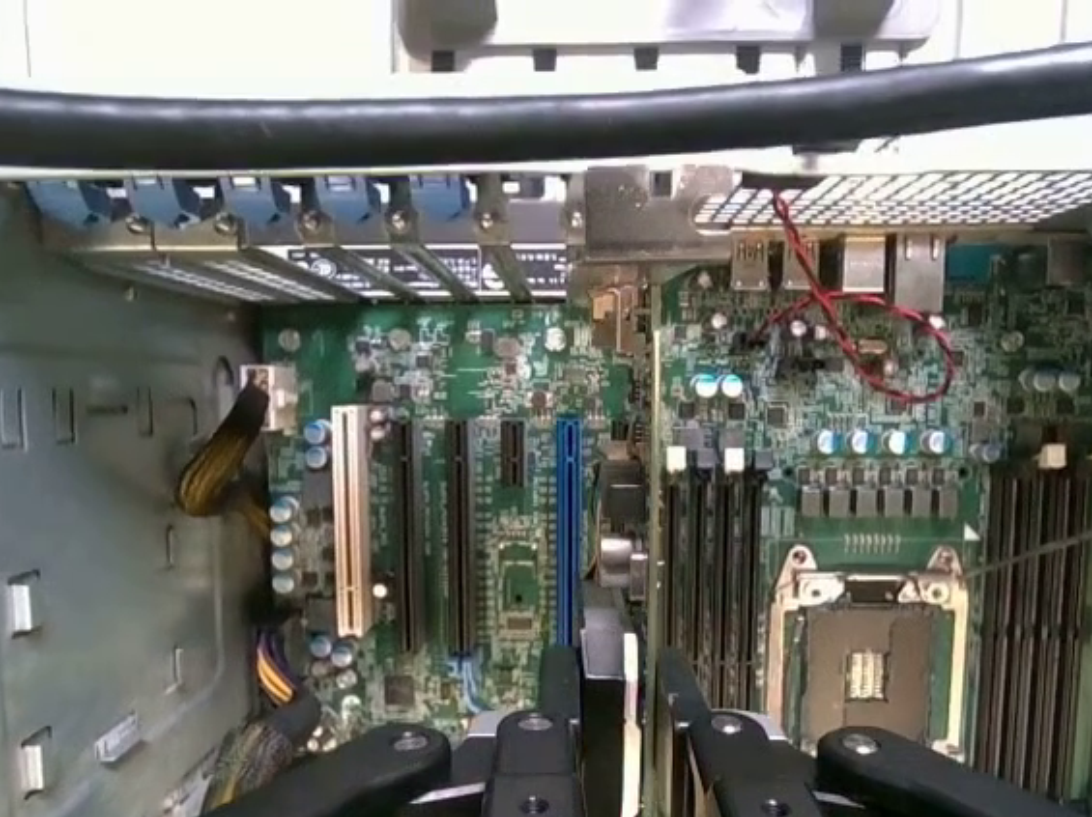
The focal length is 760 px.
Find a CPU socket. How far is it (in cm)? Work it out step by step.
Pixel: (868, 655)
Edges: (766, 642), (965, 652)
Span in pixels = sqrt((965 - 766)**2 + (652 - 642)**2) = 199 px
Physical span ~ 7.7 cm
Distance = focal length * physical span / span in pixels = 760 * 7.7 / 199 = 29.4 cm
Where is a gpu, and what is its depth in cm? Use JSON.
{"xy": [605, 761], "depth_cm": 13.7}
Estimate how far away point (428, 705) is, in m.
0.30
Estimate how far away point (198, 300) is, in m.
0.25
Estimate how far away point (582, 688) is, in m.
0.14
